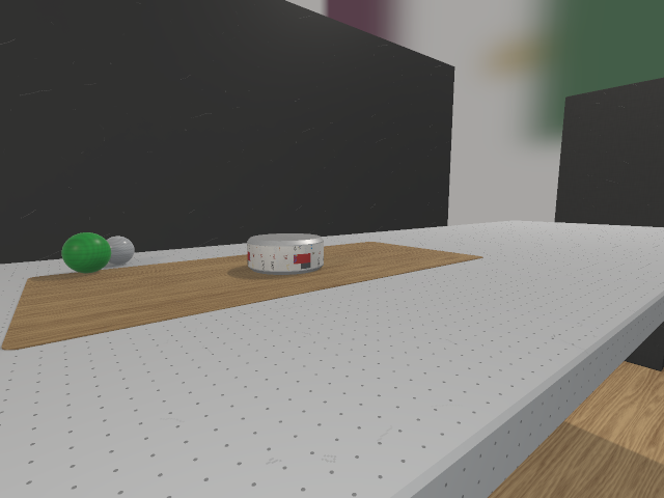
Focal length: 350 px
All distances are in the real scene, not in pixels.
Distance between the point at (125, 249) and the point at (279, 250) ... 199 mm
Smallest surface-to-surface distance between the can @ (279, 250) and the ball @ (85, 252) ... 143 mm
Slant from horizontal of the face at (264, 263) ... 90°
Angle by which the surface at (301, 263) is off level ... 90°
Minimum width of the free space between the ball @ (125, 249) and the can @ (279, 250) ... 147 mm
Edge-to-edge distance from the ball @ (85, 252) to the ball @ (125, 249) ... 14 mm
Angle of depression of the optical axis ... 8°
